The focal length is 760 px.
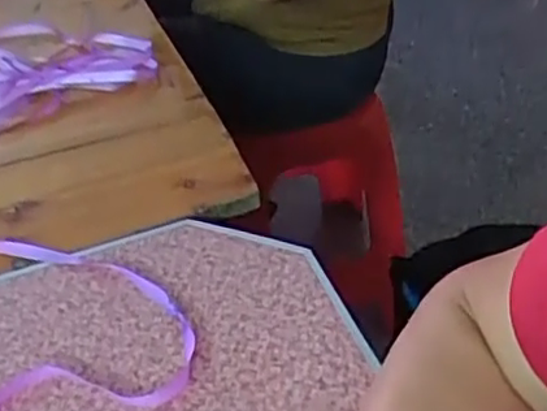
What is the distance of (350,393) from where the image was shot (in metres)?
0.433

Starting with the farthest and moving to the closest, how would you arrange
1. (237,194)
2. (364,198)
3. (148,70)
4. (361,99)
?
1. (364,198)
2. (361,99)
3. (148,70)
4. (237,194)

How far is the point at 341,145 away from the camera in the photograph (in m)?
1.272

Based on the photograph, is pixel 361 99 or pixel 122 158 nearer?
pixel 122 158

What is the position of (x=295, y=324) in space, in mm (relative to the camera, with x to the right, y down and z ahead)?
(14, 74, 476)

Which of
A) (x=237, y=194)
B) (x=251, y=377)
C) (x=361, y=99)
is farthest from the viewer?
(x=361, y=99)

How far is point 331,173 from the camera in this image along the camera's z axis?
144.6 cm

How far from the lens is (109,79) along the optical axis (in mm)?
725

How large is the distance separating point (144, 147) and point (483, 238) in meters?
0.500

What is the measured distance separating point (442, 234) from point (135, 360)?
1193 millimetres

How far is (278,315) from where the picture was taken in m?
0.483

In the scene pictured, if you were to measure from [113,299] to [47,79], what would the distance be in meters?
0.308

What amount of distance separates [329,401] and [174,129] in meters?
0.309

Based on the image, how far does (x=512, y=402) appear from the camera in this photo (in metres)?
0.354

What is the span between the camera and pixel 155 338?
1.565 ft

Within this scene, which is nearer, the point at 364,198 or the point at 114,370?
the point at 114,370

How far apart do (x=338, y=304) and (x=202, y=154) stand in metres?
0.191

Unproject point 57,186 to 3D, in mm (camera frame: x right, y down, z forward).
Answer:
(-175, -15, 607)

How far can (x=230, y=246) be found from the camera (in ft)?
1.766

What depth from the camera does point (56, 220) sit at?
23.45 inches

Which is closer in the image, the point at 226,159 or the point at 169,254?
the point at 169,254

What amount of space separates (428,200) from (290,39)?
0.685 m

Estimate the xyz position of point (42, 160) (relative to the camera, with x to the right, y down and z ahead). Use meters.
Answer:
(-0.192, -0.037, 0.621)
